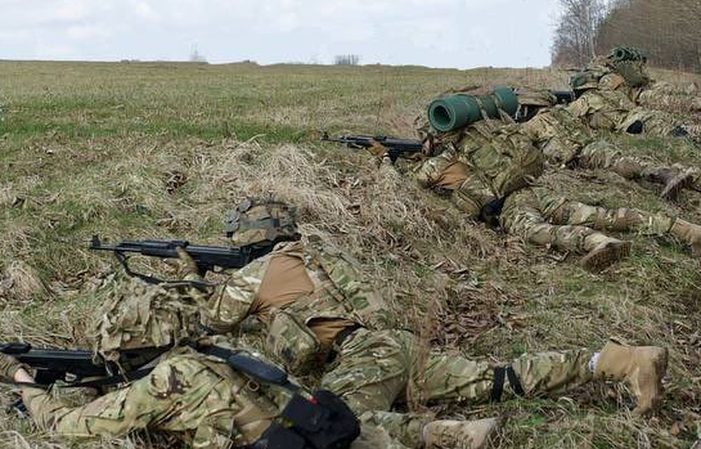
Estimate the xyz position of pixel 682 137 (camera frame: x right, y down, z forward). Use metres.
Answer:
(4.20, -1.10, 12.04)

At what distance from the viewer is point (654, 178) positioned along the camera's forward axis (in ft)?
32.1

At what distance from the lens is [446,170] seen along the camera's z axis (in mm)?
8344

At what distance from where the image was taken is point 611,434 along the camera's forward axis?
4.62 m

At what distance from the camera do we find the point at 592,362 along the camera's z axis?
4942mm

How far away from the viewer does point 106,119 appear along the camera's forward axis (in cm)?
1247

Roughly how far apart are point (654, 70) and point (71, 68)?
61.9 ft

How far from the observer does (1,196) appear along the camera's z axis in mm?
8170

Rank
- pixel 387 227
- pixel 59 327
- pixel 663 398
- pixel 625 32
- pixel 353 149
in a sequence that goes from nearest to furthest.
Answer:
pixel 663 398 → pixel 59 327 → pixel 387 227 → pixel 353 149 → pixel 625 32

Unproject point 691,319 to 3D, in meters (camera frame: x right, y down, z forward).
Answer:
(2.28, 0.64, 6.41)

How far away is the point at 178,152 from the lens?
9.52m

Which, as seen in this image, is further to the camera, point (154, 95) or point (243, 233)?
point (154, 95)

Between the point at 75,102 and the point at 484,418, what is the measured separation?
10885 mm

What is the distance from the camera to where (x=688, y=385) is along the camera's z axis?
5.29m

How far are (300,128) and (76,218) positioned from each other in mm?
3913

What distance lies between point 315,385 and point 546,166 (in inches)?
217

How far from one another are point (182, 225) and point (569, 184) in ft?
12.7

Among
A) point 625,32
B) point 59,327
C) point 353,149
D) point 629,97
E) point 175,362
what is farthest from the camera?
point 625,32

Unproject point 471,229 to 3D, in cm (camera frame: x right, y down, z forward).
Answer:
(101, 4, 810)

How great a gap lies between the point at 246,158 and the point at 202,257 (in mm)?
3524

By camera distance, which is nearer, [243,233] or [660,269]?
[243,233]

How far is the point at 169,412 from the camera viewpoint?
408 centimetres

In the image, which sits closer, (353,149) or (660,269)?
(660,269)
